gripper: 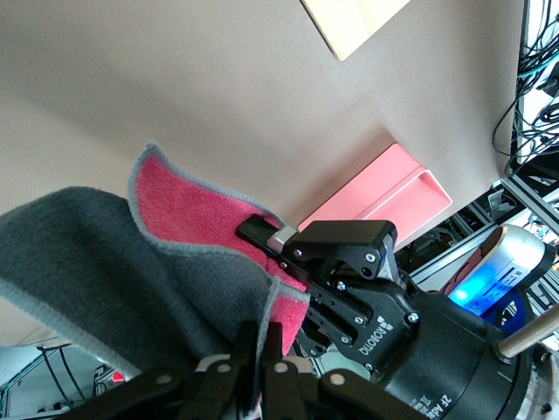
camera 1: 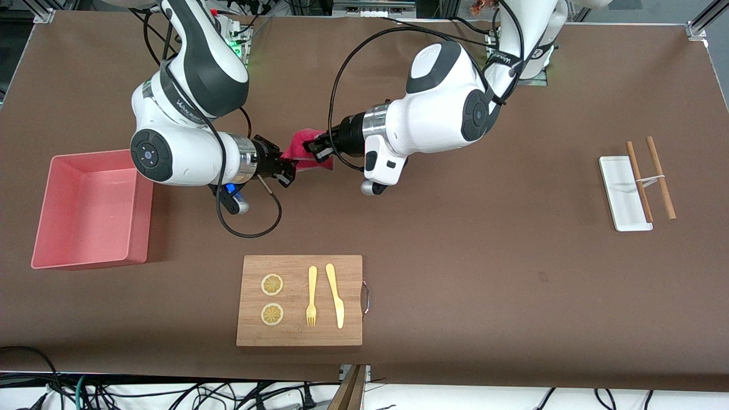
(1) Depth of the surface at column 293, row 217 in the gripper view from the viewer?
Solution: 80 cm
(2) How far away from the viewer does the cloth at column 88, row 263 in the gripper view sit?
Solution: 17 cm
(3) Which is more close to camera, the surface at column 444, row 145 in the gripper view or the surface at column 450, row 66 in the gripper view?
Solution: The surface at column 450, row 66 in the gripper view
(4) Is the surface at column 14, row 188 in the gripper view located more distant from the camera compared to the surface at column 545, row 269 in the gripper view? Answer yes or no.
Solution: Yes
